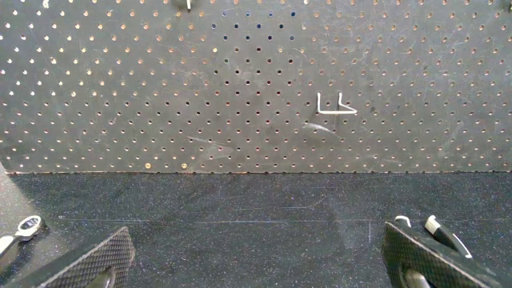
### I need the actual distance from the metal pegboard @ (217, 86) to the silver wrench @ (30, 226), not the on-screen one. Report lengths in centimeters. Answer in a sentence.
The distance of the metal pegboard @ (217, 86) from the silver wrench @ (30, 226) is about 26.0 centimeters.

